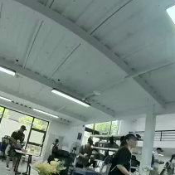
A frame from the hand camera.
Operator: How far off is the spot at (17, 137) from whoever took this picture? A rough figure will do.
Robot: 3.6 m
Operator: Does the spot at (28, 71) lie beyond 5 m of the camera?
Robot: No
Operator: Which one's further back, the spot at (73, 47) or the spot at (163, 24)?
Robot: The spot at (73, 47)
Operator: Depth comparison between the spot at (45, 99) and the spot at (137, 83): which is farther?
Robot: The spot at (45, 99)
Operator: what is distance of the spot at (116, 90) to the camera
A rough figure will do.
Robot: 3.4 m
